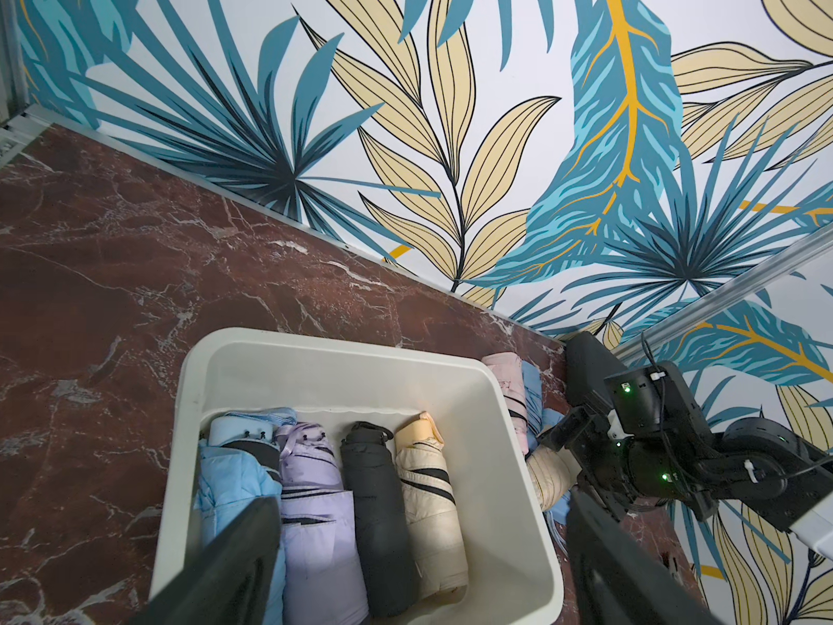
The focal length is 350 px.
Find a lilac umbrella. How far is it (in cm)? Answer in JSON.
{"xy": [315, 520], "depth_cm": 30.0}
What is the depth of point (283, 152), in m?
0.49
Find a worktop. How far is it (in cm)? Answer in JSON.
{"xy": [56, 281], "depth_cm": 32.8}
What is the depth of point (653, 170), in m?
0.57
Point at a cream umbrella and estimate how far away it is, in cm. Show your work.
Position in the image: (428, 498)
Opposite edges: (406, 509), (454, 500)
Span in the image = √((454 - 406)² + (509 - 500)²) = 49 px
Real span ≈ 5.2 cm
Depth = focal length · real span / span in the image = 350 · 5.2 / 49 = 37.1 cm
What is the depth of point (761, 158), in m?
0.56
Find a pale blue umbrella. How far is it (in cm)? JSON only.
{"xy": [239, 482], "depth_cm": 27.4}
